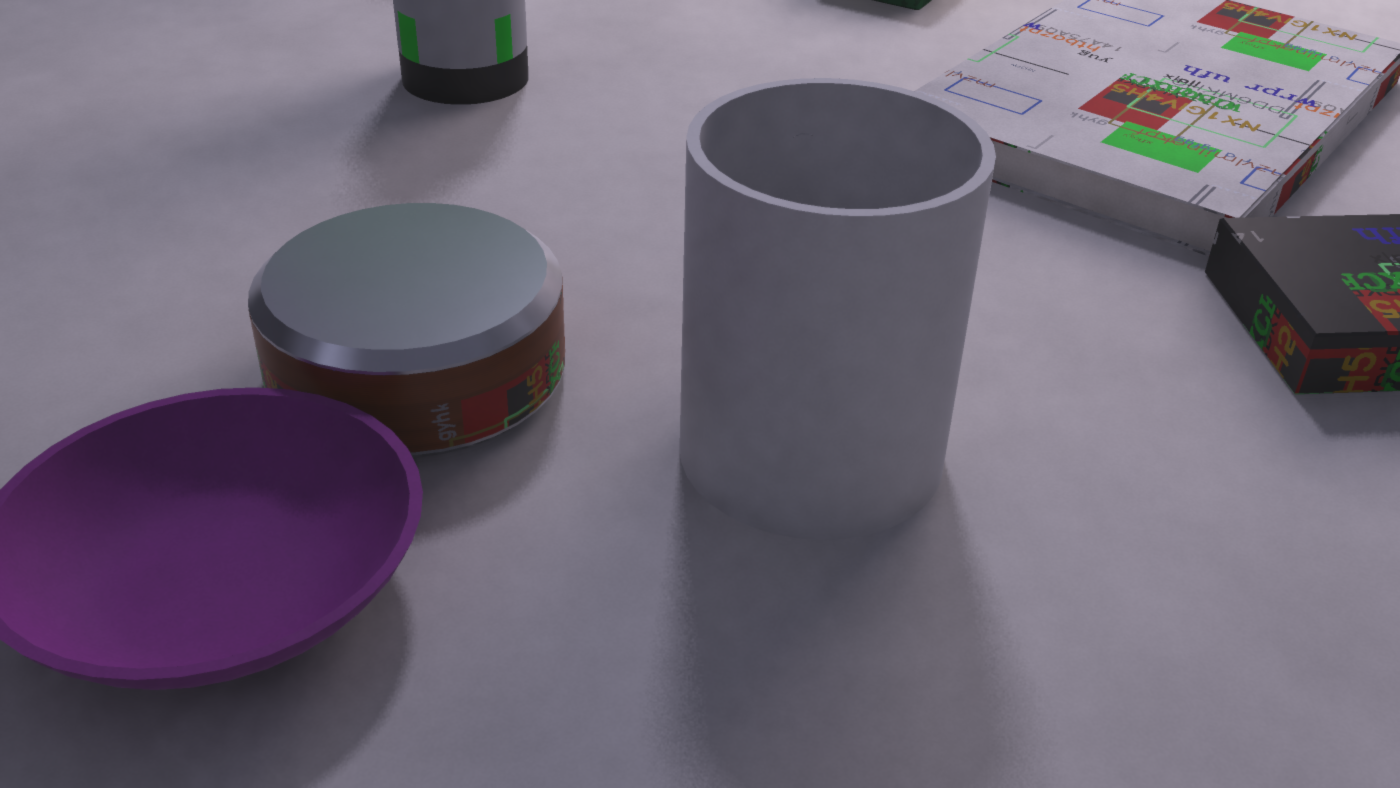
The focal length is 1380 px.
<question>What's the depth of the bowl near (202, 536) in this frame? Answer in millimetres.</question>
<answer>335 mm.</answer>
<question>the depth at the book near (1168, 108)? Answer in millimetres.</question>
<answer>520 mm.</answer>
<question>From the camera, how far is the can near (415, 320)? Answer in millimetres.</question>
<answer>358 mm.</answer>
